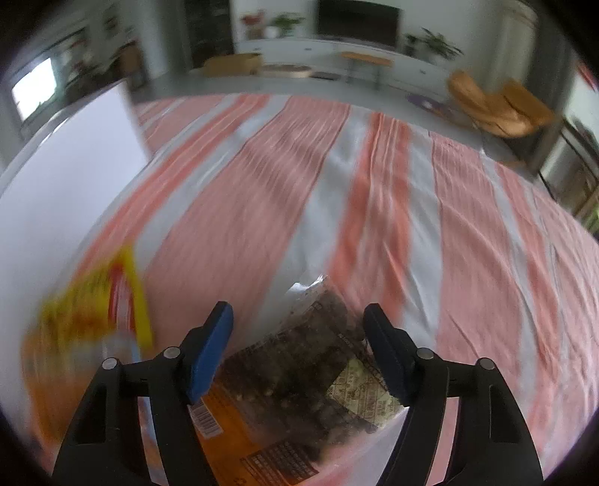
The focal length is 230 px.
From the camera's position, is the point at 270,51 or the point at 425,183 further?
the point at 270,51

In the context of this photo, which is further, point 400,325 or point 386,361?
point 400,325

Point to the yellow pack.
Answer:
[90,306]

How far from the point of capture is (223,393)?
0.09 m

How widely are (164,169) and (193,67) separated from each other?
3.33 metres

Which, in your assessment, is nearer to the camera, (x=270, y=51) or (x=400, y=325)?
(x=400, y=325)

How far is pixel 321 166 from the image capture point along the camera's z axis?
19.2cm

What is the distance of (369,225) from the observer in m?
0.16

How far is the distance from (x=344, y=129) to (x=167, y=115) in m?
0.28

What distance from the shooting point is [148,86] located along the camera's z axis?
2.21 metres

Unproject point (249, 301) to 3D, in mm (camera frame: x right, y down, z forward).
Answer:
(-27, 30, 129)

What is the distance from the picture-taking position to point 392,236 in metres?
0.15

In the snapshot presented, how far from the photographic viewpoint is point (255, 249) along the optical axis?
0.15m

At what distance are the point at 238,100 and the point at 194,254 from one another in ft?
0.88

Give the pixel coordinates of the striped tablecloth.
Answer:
(449, 224)

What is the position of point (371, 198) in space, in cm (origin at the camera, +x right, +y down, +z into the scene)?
(5.8, -3.9, 17.1)

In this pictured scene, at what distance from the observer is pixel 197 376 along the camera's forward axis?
6.4 cm

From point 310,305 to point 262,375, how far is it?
3.9cm

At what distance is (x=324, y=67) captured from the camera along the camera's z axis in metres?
1.79
